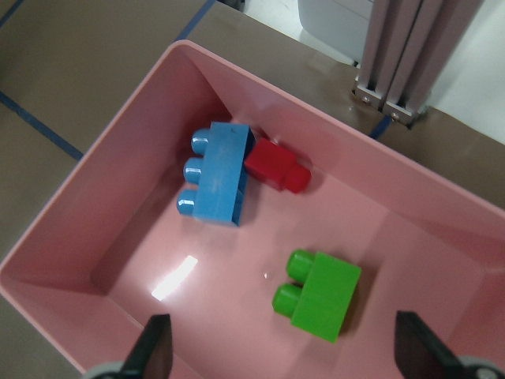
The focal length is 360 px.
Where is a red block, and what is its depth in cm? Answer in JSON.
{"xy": [271, 162], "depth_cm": 33.5}
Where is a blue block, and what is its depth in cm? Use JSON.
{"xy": [225, 144], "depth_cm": 34.1}
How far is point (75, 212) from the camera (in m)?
0.300
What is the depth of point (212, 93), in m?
0.356
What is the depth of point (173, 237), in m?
0.362
